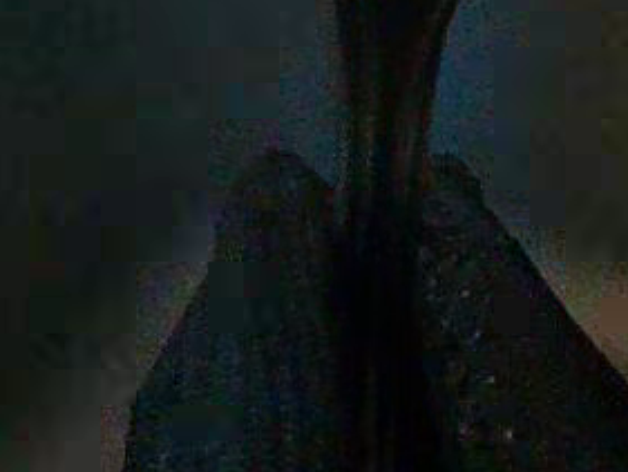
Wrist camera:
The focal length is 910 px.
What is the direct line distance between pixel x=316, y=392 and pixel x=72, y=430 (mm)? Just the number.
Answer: 249
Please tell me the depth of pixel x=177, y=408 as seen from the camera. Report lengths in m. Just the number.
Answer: 0.066
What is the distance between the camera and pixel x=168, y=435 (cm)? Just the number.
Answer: 6.5
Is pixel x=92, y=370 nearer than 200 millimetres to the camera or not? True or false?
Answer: False
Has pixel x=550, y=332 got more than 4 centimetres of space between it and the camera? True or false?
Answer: True
